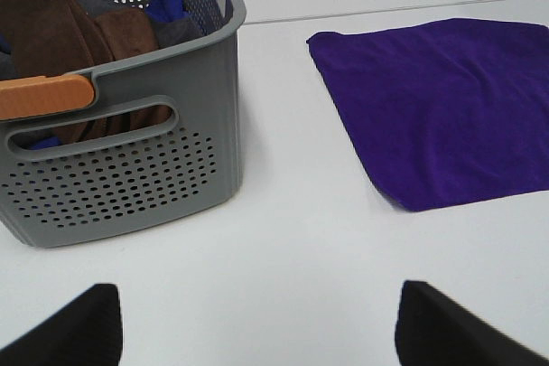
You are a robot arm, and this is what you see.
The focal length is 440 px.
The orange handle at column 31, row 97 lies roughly 23.7 centimetres from the fingertips.
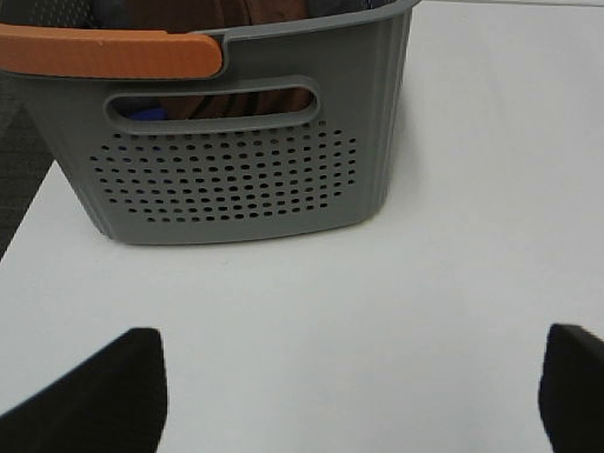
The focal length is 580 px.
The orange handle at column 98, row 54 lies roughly 24.3 centimetres from the fingertips.
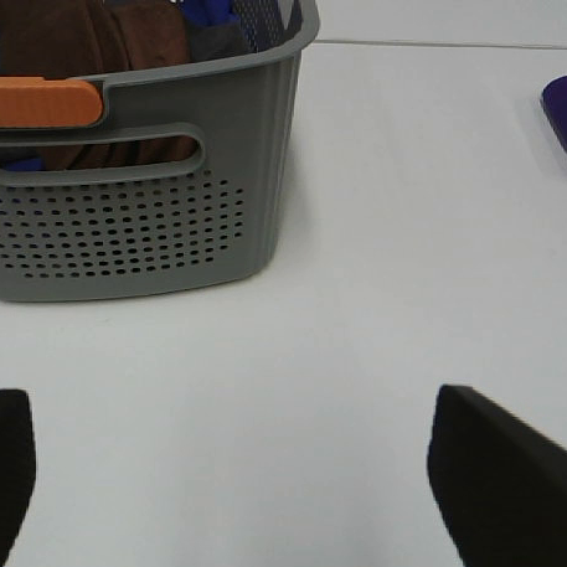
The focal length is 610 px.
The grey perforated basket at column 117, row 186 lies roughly 25.3 centimetres from the fingertips.
